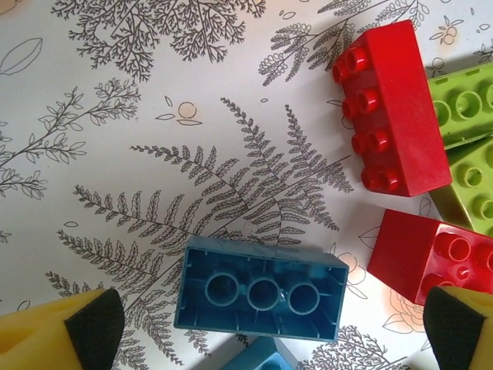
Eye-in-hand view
Prompt: If the robot clears objects from left to right in the image, which does it pick first, the blue brick @ (248, 288) or the red lego @ (381, 73)?
Response: the blue brick

Prompt: The arm sets a ruler down so it separates the blue brick @ (248, 288) from the red lego @ (381, 73). Which side of the ruler is the blue brick @ (248, 288) on in the image, left or right?
Response: left

